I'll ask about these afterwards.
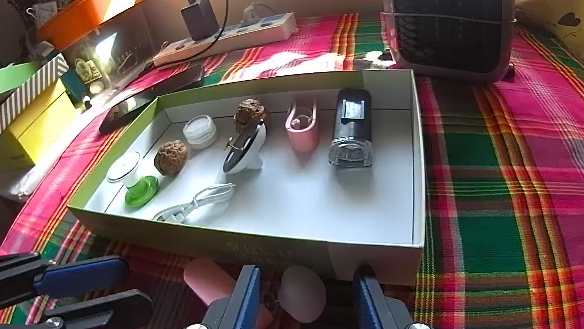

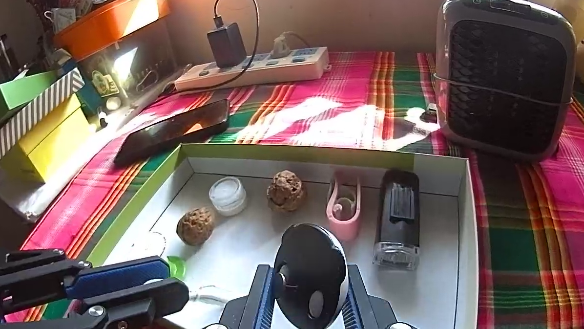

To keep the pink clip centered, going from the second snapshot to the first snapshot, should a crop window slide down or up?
Up.
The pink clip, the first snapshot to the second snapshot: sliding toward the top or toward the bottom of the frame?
Toward the bottom.
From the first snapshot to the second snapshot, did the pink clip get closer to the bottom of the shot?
Yes.
